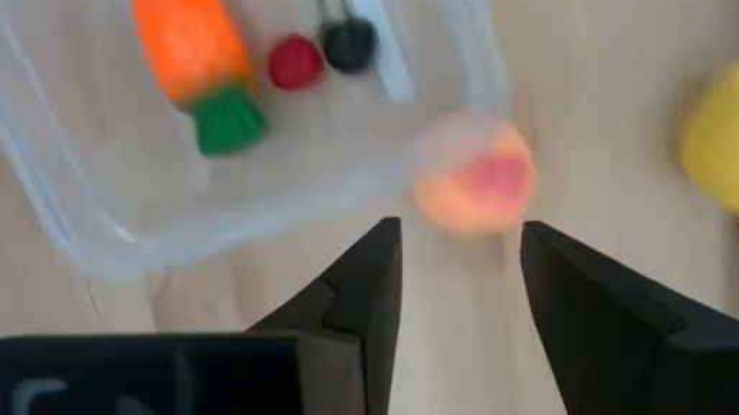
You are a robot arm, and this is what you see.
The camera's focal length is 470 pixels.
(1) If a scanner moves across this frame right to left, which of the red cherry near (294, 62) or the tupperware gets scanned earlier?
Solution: the red cherry
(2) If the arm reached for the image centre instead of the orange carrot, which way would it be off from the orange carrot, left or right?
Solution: right
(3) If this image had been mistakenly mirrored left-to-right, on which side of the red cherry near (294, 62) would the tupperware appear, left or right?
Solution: right
